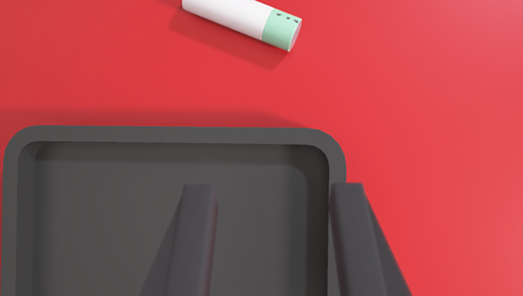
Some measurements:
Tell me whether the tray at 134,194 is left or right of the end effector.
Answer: The answer is left.
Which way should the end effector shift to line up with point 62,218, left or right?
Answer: From what I can see, left.
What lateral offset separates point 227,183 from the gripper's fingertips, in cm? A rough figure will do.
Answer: From here, 2 centimeters left.
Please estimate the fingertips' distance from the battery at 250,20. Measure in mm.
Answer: I'd put it at 103 millimeters.
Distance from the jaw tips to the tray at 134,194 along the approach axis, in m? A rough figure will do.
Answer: Approximately 0.06 meters.
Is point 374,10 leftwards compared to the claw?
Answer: No.
